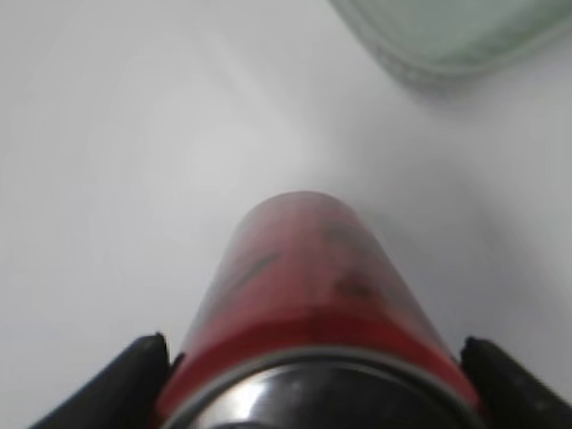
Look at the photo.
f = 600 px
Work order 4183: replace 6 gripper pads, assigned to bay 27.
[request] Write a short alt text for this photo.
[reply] A blurry close-up of a red cylindrical object with a shiny rim on a pale surface, with part of a green object behind it.
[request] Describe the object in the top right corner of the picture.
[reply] It is a pale green object with a rounded corner, possibly a tray or bin, only partly in view.
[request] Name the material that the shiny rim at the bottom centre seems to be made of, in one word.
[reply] Metal
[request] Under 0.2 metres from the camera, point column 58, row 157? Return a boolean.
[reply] False
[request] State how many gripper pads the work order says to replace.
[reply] The work order says to replace 6 gripper pads.
